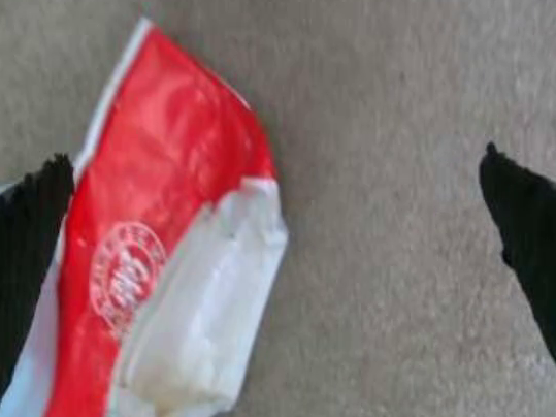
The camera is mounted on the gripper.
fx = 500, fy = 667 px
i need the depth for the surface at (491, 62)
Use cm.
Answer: Estimated at 24.8 centimeters.
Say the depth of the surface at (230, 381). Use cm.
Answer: 23.1 centimeters from the camera.
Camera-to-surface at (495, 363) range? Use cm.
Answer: Its depth is about 23.6 centimeters.
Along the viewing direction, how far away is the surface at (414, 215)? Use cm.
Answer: Its depth is about 24.8 centimeters.
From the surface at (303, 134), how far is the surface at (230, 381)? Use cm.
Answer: My estimate is 9.8 centimeters.
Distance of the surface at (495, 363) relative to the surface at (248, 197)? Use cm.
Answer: approx 12.5 centimeters
